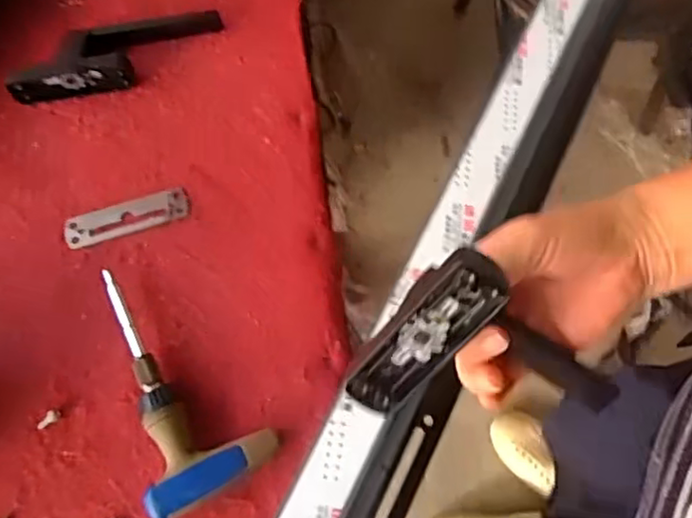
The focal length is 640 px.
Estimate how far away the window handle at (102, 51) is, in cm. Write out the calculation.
Endpoints: (7, 89), (223, 21)
Actual size ≈ 20.1 cm
Size in pixels = sqrt((223 - 7)^2 + (89 - 21)^2) = 226 px
Depth = focal length * actual size / size in pixels = 640 * 20.1 / 226 = 56.9 cm
